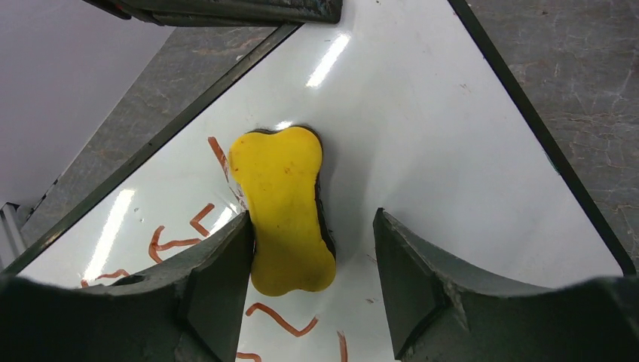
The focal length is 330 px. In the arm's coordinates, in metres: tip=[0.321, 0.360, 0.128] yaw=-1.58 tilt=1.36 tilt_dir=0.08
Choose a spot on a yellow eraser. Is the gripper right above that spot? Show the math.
Yellow eraser: at (273, 157)
Going straight down, the gripper lands at: (314, 218)
Offset right in the image ≈ -0.003 m
Offset up in the image ≈ 0.015 m
Image right, in the arm's axes = (cos(yaw), sin(yaw)) = (cos(-1.58), sin(-1.58)) = (-0.009, -1.000)
Image up, in the arm's axes = (-sin(yaw), cos(yaw)) = (1.000, -0.009)
Move = offset right × image right + offset up × image up = -0.003 × (-0.009, -1.000) + 0.015 × (1.000, -0.009) = (0.015, 0.003) m
Target = tip + move = (0.321, 0.360) + (0.015, 0.003) = (0.336, 0.363) m
Length of the move = √(0.015² + 0.003²) = 0.015 m
Lined up (within 0.02 m)? 0.015 < 0.02, so yes
